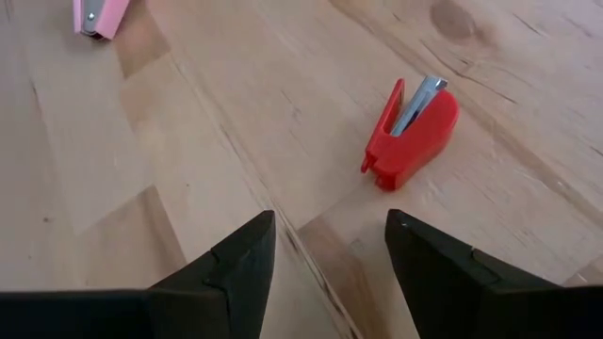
(1) How far off is point (53, 193) from whoever took this picture? Answer in meters.
Solution: 0.140
(2) How far off is point (107, 212) from whoever took this picture? Answer in meters.
Solution: 0.131
(3) How far off is point (438, 40) from whoever took this picture? Answer in meters.
Solution: 0.127
(4) How far off is point (443, 168) from whoever took this picture? Answer in meters.
Solution: 0.109
(5) How far off is point (271, 116) from whoever took this picture? Answer in meters.
Solution: 0.131
